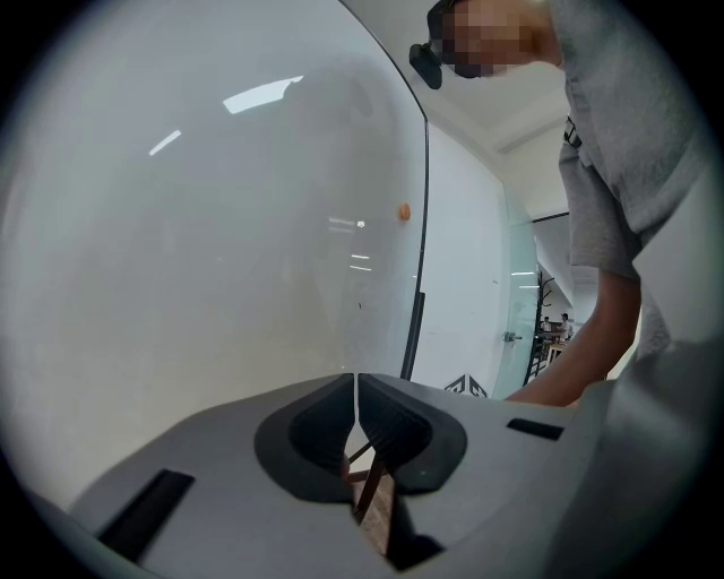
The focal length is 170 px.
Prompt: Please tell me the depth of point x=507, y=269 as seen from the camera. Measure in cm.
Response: ~121.4 cm

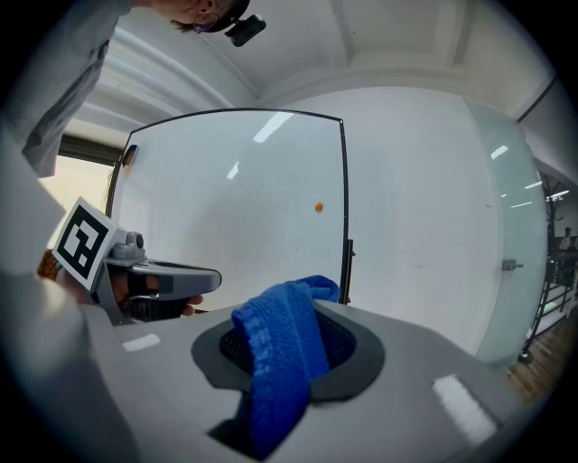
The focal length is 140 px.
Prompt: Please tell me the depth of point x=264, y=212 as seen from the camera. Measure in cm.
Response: ~49.9 cm

